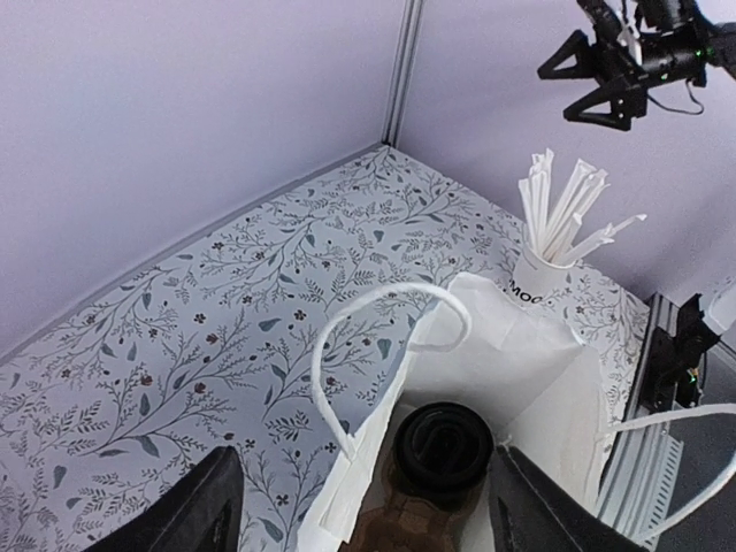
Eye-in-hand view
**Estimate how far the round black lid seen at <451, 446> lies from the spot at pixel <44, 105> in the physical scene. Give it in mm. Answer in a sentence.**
The distance of the spot at pixel <44, 105> from the round black lid seen at <451, 446> is about 563 millimeters.

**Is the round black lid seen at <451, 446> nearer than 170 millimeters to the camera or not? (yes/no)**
No.

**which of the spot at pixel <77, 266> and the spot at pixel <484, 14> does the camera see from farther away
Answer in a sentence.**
Between the spot at pixel <77, 266> and the spot at pixel <484, 14>, the one lying at greater depth is the spot at pixel <484, 14>.

